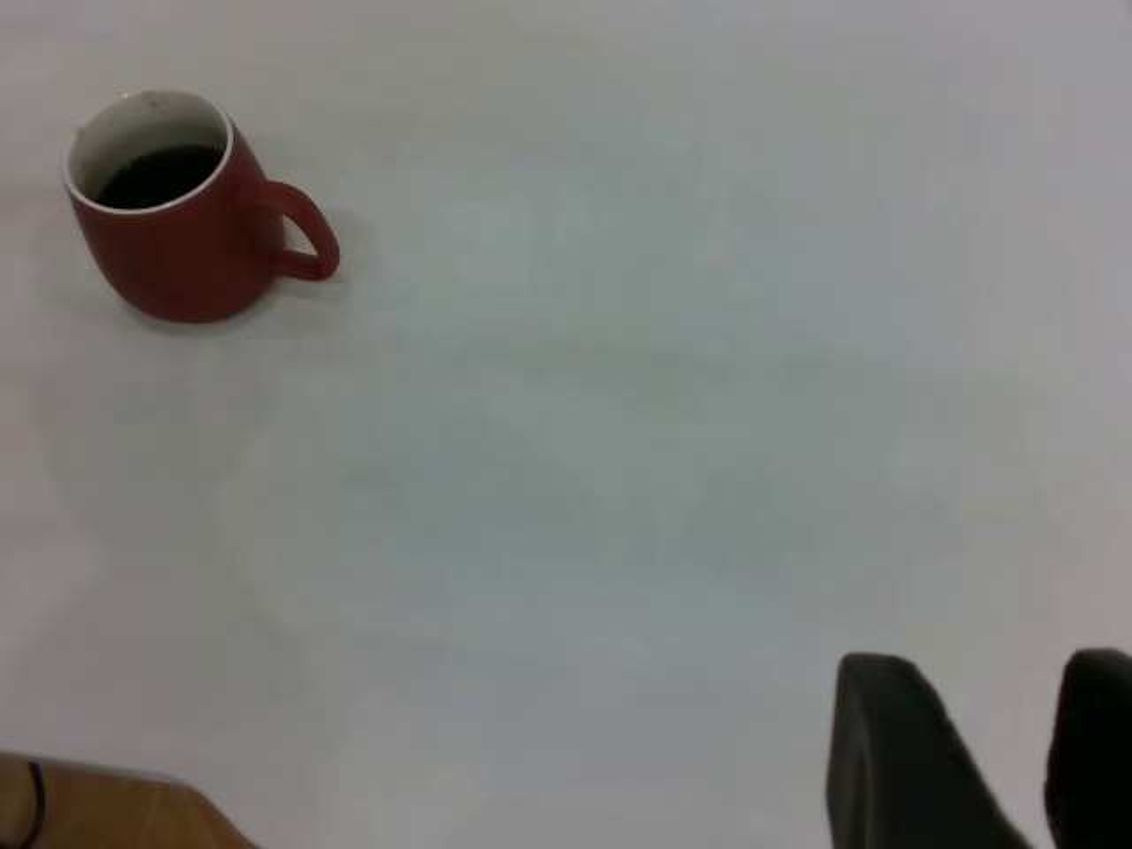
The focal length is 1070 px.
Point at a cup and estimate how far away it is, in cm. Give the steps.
Position in the image: (179, 237)
Endpoints: (92, 254), (261, 169)
Span in the image = sqrt((261 - 92)^2 + (254 - 169)^2) = 189 px
Actual span: about 9.5 cm
Distance from the camera = focal length * actual span / span in the image = 1070 * 9.5 / 189 = 53.8 cm
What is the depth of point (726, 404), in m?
0.55
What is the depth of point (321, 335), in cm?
57.2
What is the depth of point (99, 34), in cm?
68.1
